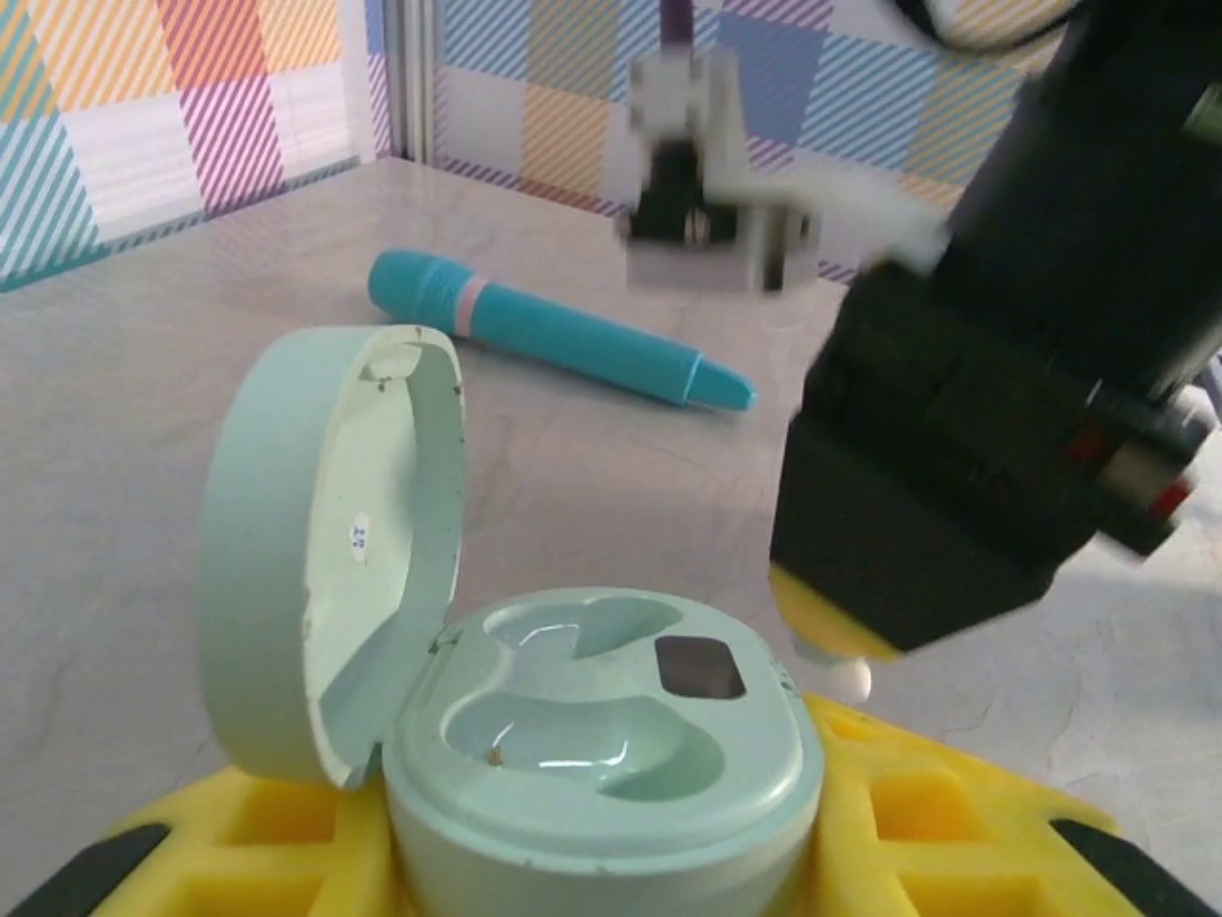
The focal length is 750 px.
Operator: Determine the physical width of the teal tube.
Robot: About 1.3 inches.
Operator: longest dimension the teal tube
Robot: Around 9.1 inches, longest side.
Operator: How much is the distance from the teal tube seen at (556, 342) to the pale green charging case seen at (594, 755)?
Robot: About 14.7 inches apart.
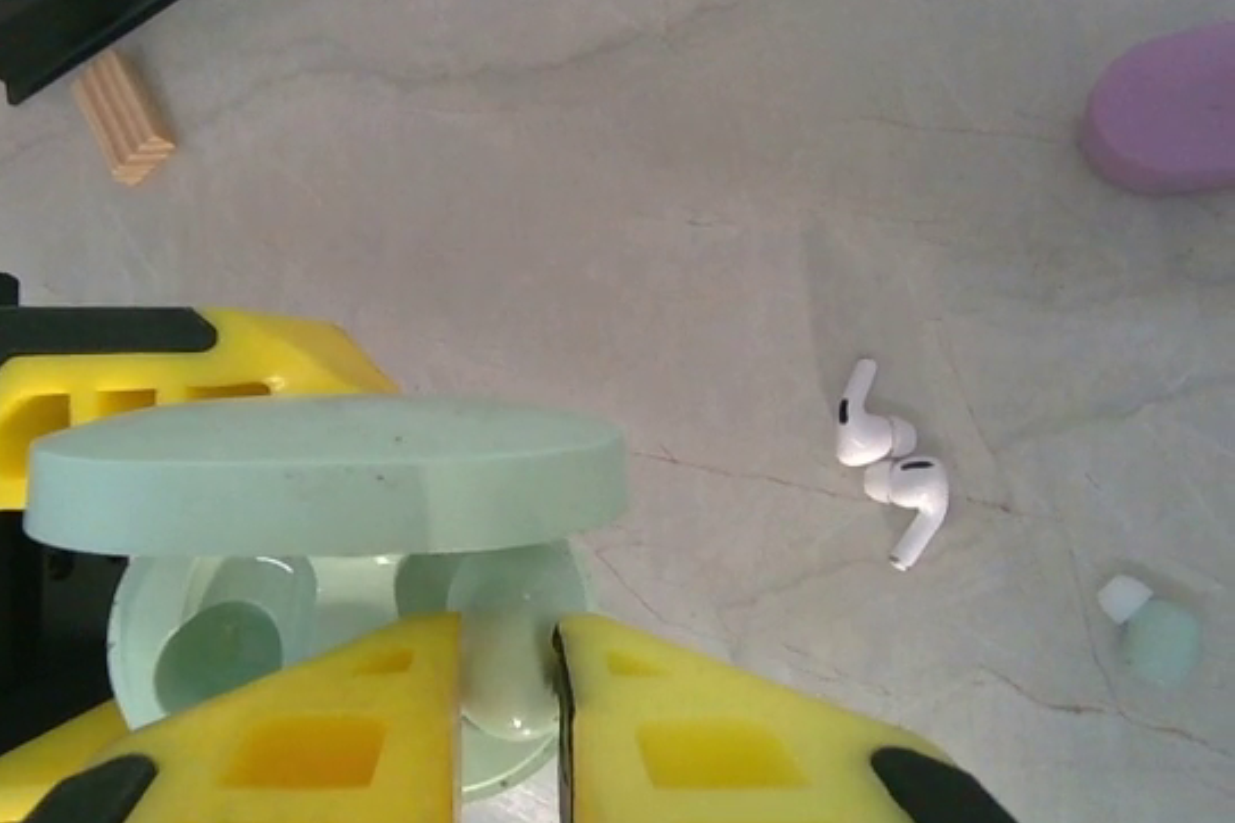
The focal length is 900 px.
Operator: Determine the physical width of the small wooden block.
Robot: About 1.2 inches.
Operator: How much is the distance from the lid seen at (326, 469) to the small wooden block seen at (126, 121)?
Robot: About 14.8 inches apart.
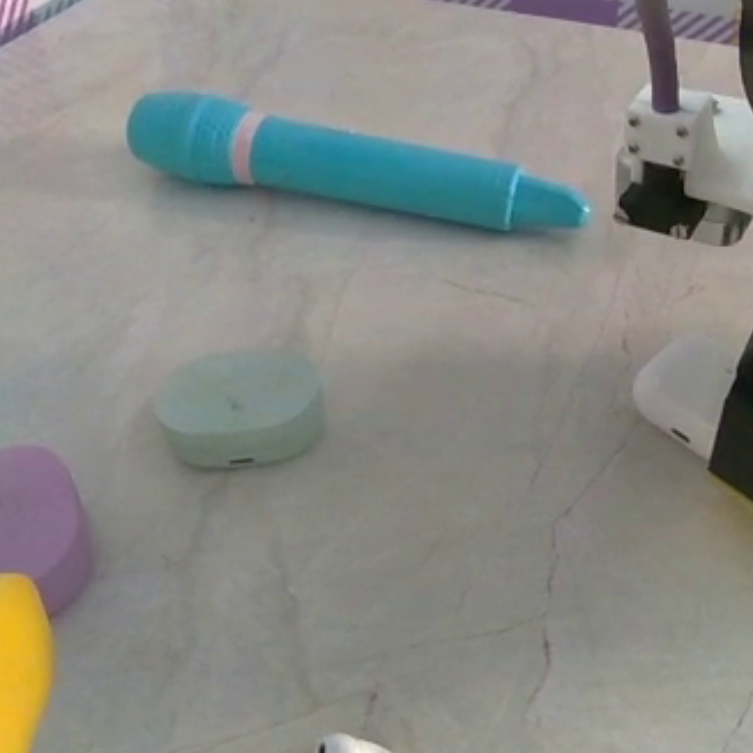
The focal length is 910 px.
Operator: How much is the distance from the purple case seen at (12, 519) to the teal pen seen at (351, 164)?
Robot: About 8.6 inches apart.
